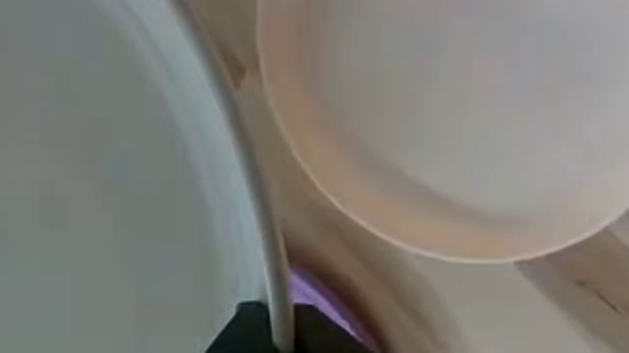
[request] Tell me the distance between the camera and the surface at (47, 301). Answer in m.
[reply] Approximately 0.138 m.
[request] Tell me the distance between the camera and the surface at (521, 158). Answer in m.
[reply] Approximately 0.279 m.
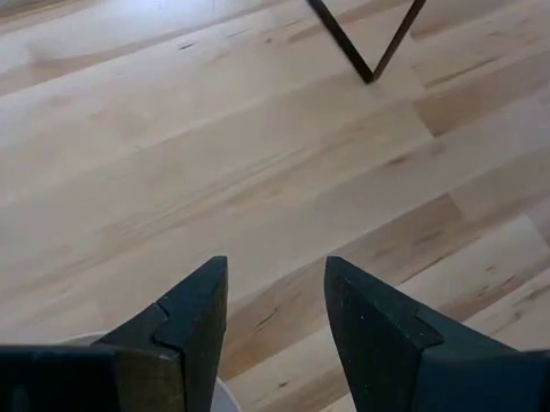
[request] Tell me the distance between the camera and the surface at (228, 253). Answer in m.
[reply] Approximately 0.267 m.
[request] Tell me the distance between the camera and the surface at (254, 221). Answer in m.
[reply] Approximately 0.278 m.
